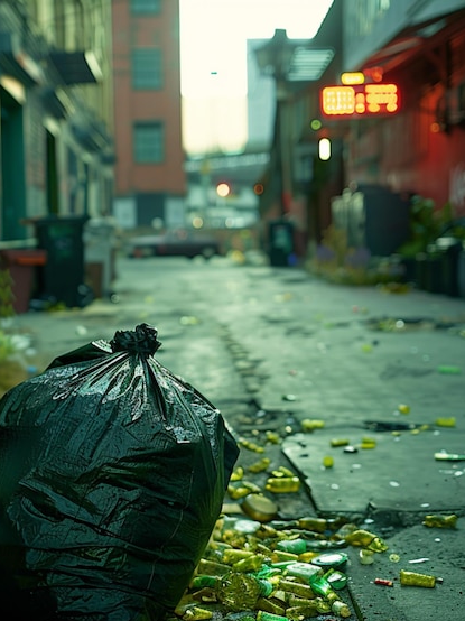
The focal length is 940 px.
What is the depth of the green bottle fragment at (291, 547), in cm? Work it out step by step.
Opposite edges: (276, 549), (306, 545)
True span ≈ 10.1 cm
Span in the image = √((306 − 276)² + (549 − 545)²) = 30 px
Distance from the camera = focal length × true span / span in the image = 940 × 10.1 / 30 = 316.5 cm
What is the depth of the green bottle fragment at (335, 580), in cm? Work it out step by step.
Opposite edges: (329, 570), (344, 588)
True span ≈ 7.1 cm
Span in the image = √((344 − 329)² + (588 − 570)²) = 23 px
Distance from the camera = focal length × true span / span in the image = 940 × 7.1 / 23 = 290.2 cm
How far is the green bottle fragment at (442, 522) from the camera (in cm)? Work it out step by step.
Opposite edges: (423, 520), (456, 521)
True span ≈ 11.8 cm
Span in the image = √((456 − 423)² + (521 − 520)²) = 33 px
Distance from the camera = focal length × true span / span in the image = 940 × 11.8 / 33 = 336.1 cm
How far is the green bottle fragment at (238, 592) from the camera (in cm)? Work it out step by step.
Opposite edges: (216, 592), (260, 592)
True span ≈ 12.7 cm
Span in the image = 260 − 216 = 44 px
Distance from the camera = focal length × true span / span in the image = 940 × 12.7 / 44 = 271.3 cm
